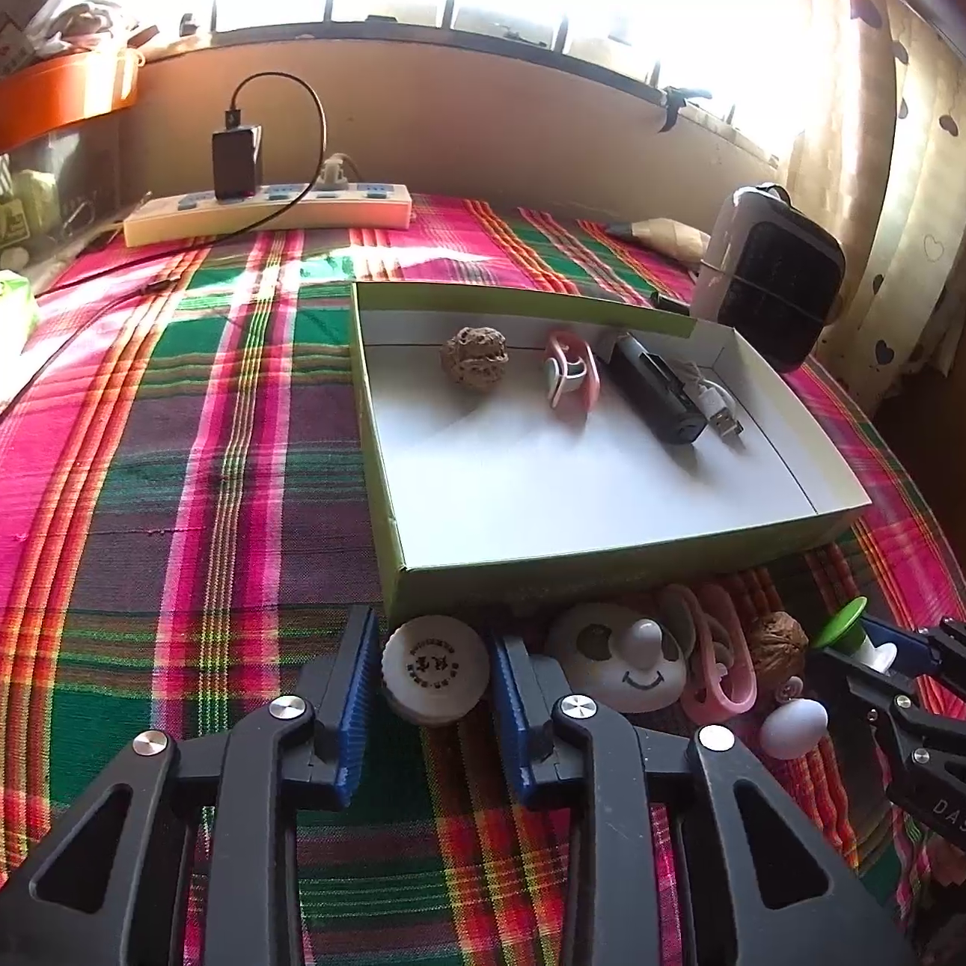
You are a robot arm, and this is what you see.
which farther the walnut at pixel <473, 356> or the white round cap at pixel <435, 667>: the walnut
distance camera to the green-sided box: 165 millimeters
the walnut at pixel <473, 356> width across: 28 millimeters
